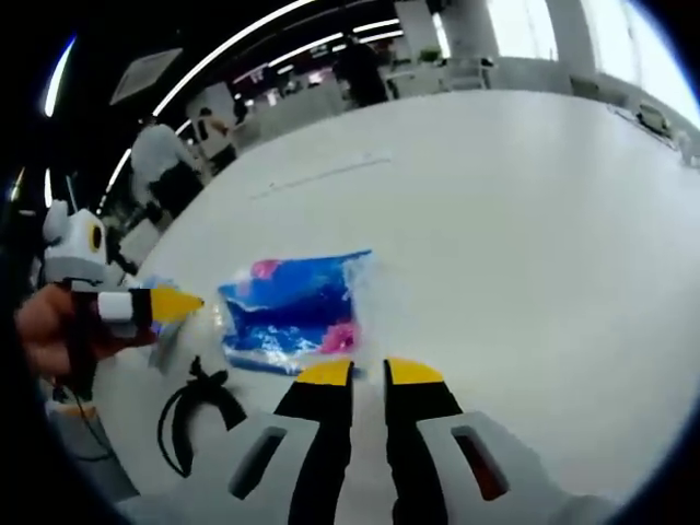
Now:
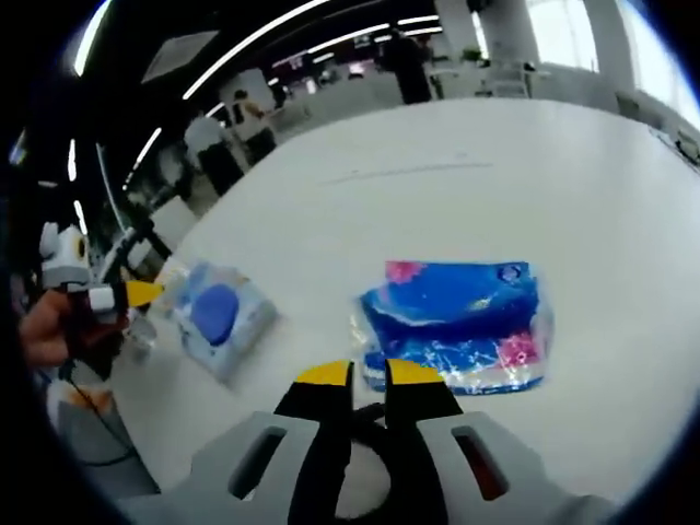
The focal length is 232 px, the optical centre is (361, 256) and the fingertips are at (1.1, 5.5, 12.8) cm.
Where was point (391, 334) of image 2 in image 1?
[245, 320]
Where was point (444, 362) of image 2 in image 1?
[274, 344]
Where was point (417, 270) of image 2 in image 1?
[275, 267]
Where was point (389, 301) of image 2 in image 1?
[248, 293]
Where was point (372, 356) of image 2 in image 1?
[229, 338]
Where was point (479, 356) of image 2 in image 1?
[304, 340]
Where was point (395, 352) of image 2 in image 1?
[246, 336]
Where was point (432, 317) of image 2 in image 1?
[263, 304]
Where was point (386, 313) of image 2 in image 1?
[233, 301]
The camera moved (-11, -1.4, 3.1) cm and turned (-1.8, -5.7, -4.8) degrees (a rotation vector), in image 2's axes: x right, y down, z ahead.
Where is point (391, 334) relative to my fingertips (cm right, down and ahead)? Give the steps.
Same point in image 1: (245, 320)
Lens distortion: too large to triangulate
Depth by eye ≈ 15.7 cm
Right of the camera ≈ 2.1 cm
Down from the camera ≈ 5.5 cm
Offset = (right, down, depth) − fingertips = (2.1, 5.5, 15.7) − (1.1, 5.5, 12.8) = (1.0, 0.0, 2.9) cm
Between the fingers? no
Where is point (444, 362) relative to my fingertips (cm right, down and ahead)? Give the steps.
Same point in image 1: (274, 344)
Lens distortion: too large to triangulate
Depth by eye ≈ 13.8 cm
Right of the camera ≈ 5.6 cm
Down from the camera ≈ 7.2 cm
Offset = (right, down, depth) − fingertips = (5.6, 7.2, 13.8) − (1.1, 5.5, 12.8) = (4.5, 1.7, 1.0) cm
Between the fingers? maybe
